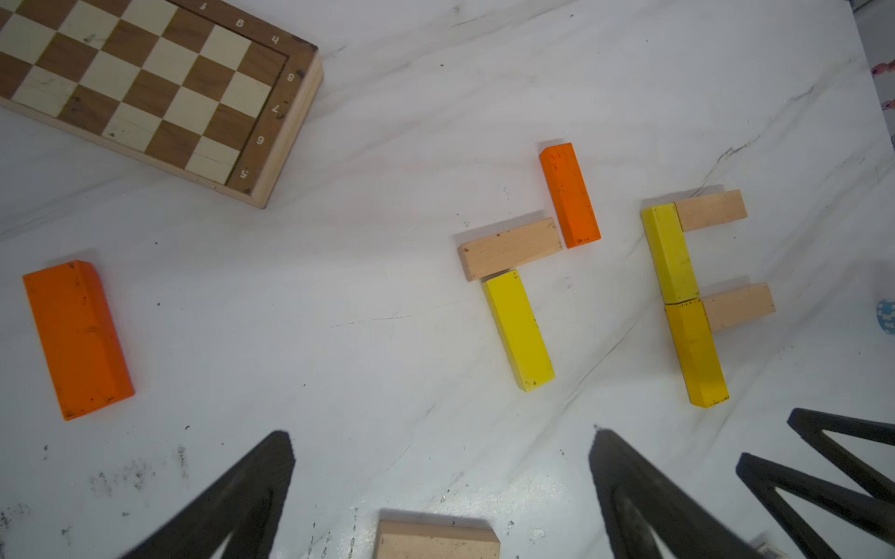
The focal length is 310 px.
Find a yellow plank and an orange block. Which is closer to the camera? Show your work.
Yellow plank: at (505, 292), depth ≈ 25.7 cm
Orange block: at (570, 196), depth ≈ 28.3 cm
Depths: 25.7 < 28.3
Closer to the camera: yellow plank
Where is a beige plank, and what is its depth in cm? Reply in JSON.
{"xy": [741, 305], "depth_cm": 30.7}
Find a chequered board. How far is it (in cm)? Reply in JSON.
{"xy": [147, 72], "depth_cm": 20.9}
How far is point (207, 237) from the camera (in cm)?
23.0
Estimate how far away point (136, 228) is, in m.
0.22
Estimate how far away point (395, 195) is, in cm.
26.5
